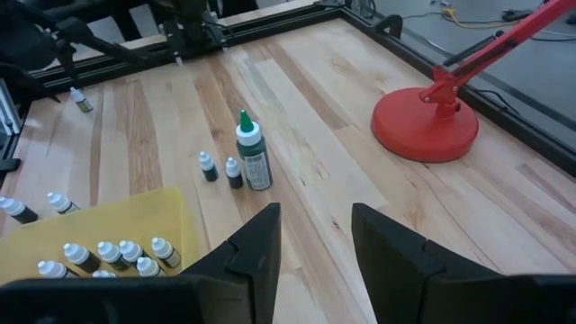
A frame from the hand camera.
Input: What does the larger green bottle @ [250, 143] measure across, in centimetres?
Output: 3.2 centimetres
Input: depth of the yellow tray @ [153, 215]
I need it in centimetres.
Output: 33.3 centimetres
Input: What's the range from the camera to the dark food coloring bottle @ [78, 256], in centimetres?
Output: 30.9 centimetres
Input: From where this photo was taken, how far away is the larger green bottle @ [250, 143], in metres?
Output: 0.333 metres
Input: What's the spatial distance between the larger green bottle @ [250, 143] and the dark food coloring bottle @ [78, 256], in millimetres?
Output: 219 millimetres
